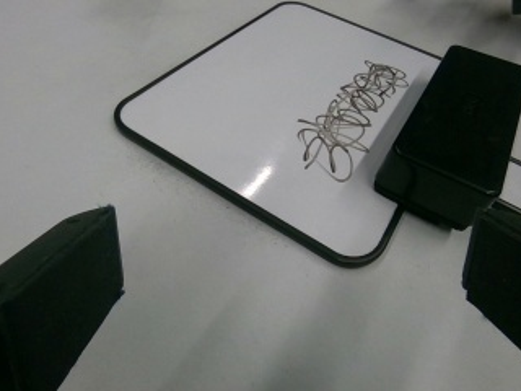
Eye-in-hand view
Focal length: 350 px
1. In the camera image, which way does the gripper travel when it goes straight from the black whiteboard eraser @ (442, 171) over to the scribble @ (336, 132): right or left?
left
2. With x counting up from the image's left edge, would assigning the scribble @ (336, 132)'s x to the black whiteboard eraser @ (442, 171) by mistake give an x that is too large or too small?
too small
